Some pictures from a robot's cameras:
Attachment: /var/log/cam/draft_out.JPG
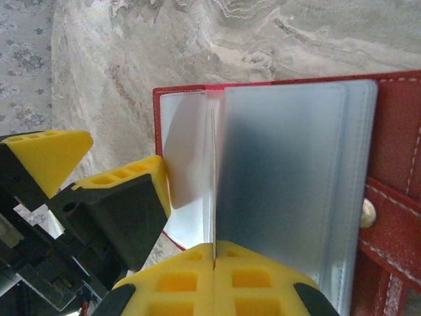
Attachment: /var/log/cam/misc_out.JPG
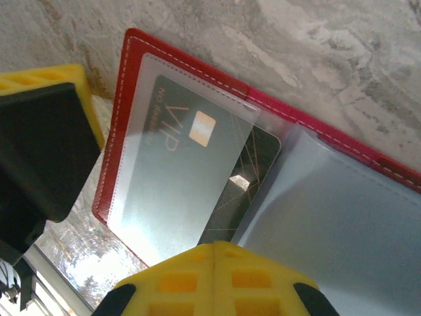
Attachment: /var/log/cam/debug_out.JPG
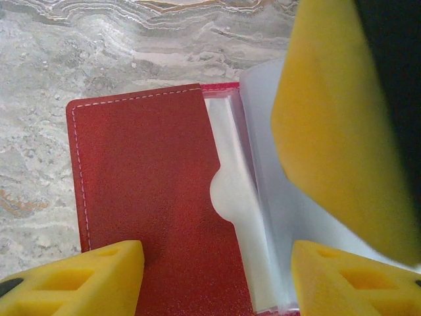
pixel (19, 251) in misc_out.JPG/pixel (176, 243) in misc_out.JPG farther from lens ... pixel (176, 243) in misc_out.JPG
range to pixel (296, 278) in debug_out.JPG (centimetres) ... 9
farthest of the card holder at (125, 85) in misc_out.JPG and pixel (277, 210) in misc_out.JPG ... card holder at (125, 85) in misc_out.JPG
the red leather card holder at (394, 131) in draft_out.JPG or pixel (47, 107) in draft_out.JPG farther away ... pixel (47, 107) in draft_out.JPG
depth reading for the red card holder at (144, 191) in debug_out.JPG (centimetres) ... 10
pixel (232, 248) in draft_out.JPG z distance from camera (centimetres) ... 8
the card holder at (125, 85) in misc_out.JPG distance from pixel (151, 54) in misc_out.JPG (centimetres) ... 2
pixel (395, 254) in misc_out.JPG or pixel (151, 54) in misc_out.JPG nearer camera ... pixel (395, 254) in misc_out.JPG
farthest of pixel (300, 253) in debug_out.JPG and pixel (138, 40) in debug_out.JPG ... pixel (138, 40) in debug_out.JPG
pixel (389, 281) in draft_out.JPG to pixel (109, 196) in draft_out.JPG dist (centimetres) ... 11
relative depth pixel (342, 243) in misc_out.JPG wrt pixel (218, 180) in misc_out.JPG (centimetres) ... -2
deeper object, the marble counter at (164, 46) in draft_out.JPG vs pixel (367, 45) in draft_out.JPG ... marble counter at (164, 46) in draft_out.JPG
